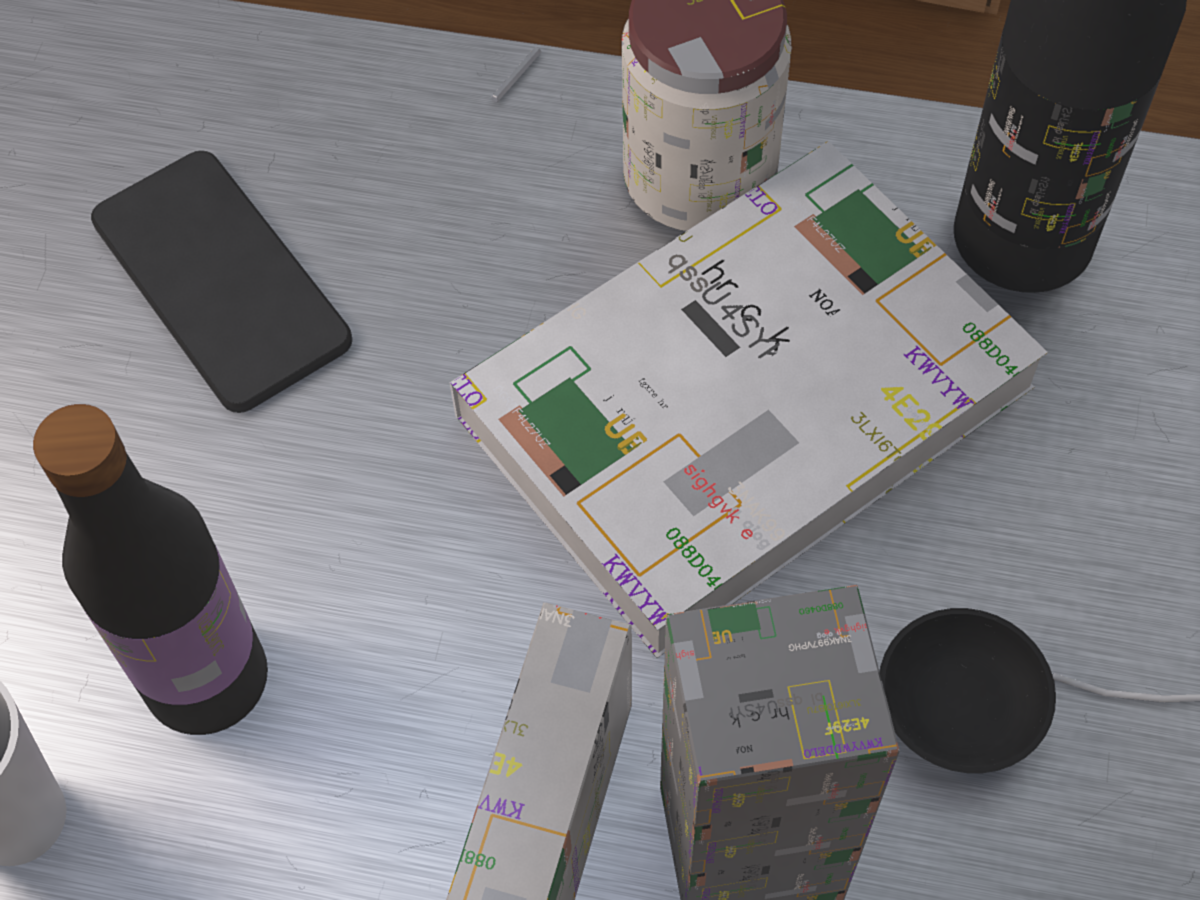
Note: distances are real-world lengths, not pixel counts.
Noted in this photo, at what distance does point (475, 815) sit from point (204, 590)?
14.5 centimetres

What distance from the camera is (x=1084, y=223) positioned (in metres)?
0.92

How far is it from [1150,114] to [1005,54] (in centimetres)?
116.5

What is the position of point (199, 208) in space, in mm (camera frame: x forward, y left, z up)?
(993, 218, 131)

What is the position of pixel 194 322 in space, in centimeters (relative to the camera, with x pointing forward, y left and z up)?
(95.7, 21.2, 6.7)

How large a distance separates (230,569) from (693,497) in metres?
0.23

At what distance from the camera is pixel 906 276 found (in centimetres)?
93.2

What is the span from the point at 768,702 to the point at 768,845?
0.09m

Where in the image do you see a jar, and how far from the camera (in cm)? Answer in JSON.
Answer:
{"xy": [702, 103], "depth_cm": 89.2}

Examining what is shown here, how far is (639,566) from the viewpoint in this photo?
0.86m

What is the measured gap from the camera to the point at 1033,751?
845 millimetres

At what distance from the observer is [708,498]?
87.2 centimetres

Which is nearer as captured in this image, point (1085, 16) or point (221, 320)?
point (1085, 16)

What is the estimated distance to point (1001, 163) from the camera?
2.936 ft

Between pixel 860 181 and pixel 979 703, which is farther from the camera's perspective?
pixel 860 181

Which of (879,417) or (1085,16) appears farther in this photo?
(879,417)

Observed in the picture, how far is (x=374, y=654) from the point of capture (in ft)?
2.87

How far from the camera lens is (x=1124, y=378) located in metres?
0.94
